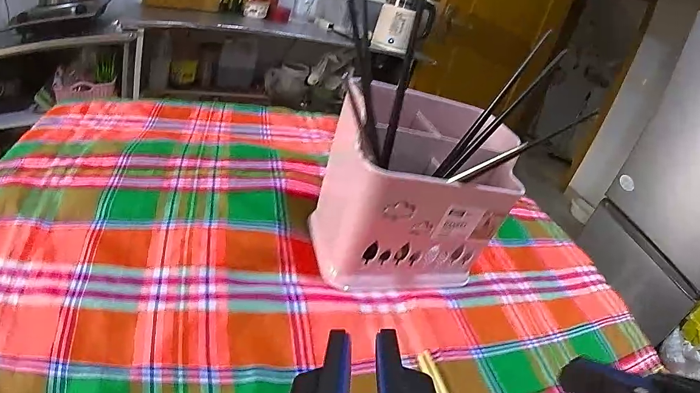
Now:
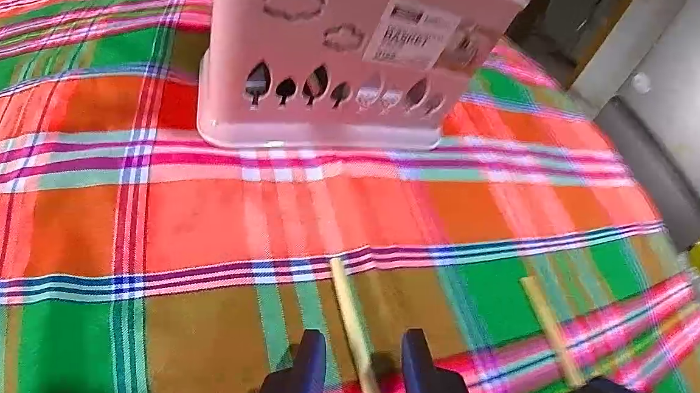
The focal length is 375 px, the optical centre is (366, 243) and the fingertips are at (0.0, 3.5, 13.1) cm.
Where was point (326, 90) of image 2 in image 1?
[407, 255]
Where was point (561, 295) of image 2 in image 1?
[551, 370]
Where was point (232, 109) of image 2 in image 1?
[352, 268]
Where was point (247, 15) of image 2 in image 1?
[373, 218]
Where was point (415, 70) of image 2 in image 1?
[457, 241]
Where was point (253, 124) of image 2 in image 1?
[362, 275]
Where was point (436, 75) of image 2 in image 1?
[469, 242]
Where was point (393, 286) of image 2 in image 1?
[452, 370]
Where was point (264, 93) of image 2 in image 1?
[372, 258]
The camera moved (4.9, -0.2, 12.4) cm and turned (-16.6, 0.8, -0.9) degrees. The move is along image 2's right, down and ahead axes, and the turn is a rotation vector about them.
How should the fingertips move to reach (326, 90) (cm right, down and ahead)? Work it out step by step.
Match in image 1: (407, 255)
Lens distortion: small
With the camera's turn undone = (407, 255) rotated by (16.6, -0.8, 0.9) degrees = (404, 145)
Shift in x = 404 - 326 = 78 px
Pixels from centre = 404 - 366 = 38 px
Depth = (focal length * move right - pixels from centre * move ahead) / shift = (375 * 4.9 - 38 * 12.4) / 78 = (1837.5 - 471.2) / 78 = 1366.3 / 78 = 17.5 cm
Right of the camera ≈ -2.0 cm
Down from the camera ≈ -7.7 cm
Offset = (right, down, depth) - fingertips = (-2.0, -7.7, 17.5) - (0.0, 3.5, 13.1) = (-2.0, -11.2, 4.4) cm
Between the fingers? no
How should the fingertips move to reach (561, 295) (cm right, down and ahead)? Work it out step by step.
Match in image 1: (551, 370)
Lens distortion: too large to triangulate
Estimated depth ≈ 19.0 cm
Right of the camera ≈ 11.0 cm
Down from the camera ≈ 2.9 cm
Offset = (right, down, depth) - fingertips = (11.0, 2.9, 19.0) - (0.0, 3.5, 13.1) = (11.0, -0.6, 5.9) cm
Between the fingers? no
